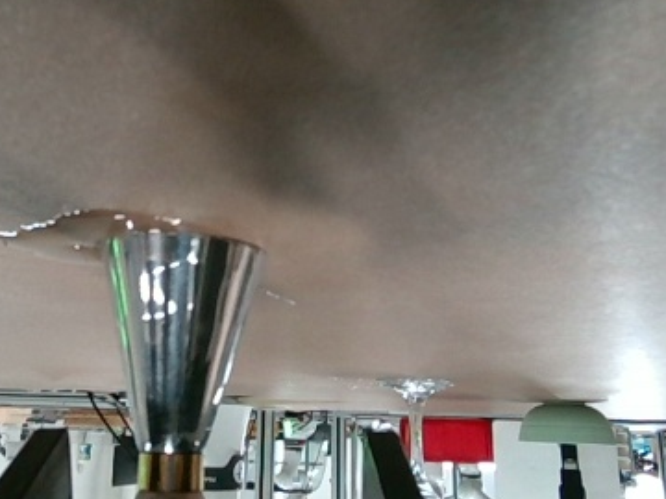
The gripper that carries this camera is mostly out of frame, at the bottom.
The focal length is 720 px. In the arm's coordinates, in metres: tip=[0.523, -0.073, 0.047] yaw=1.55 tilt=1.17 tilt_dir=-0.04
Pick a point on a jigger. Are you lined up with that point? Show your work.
Jigger: pixel (178, 342)
Spot straight below the gripper: (214, 489)
Gap right in the image: about -0.008 m
Gap up in the image: about 0.010 m
Image right, in the arm's axes = (cos(yaw), sin(yaw)) = (cos(1.55), sin(1.55)) = (0.021, 1.000)
Image up, in the arm's axes = (-sin(yaw), cos(yaw)) = (-1.000, 0.021)
Move = gap right * image right + gap up * image up = -0.008 * (0.021, 1.000) + 0.010 * (-1.000, 0.021) = (-0.010, -0.008) m
New position = tip + move = (0.523, -0.073) + (-0.010, -0.008) = (0.513, -0.081) m
Length of the move = sqrt((-0.010)^2 + (-0.008)^2) = 0.013 m
Lined up (within 0.02 m)? 0.013 < 0.02, so yes
